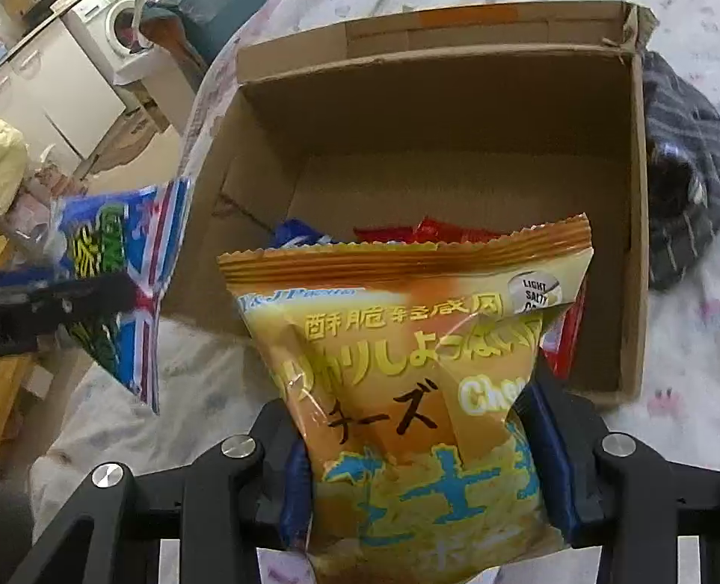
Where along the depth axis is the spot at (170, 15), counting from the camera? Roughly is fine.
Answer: Roughly 48cm.
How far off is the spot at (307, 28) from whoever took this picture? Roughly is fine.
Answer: Roughly 54cm.
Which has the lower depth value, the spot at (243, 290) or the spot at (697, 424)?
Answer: The spot at (243, 290).
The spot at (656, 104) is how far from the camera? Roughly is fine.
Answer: Roughly 25cm.
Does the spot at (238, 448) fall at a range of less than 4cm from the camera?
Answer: No.
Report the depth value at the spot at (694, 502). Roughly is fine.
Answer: Roughly 6cm.
